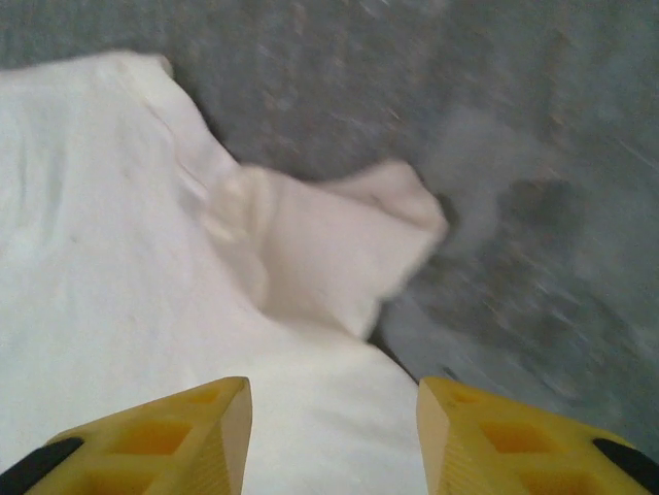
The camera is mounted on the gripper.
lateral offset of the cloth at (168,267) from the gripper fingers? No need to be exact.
0.10 metres to the left.
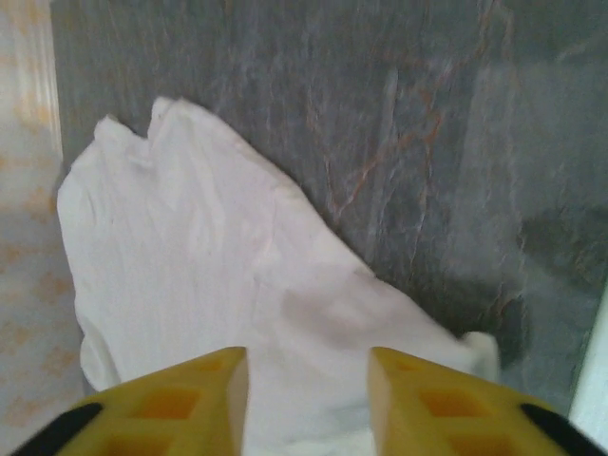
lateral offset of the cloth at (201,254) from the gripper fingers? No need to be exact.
0.10 metres to the left.
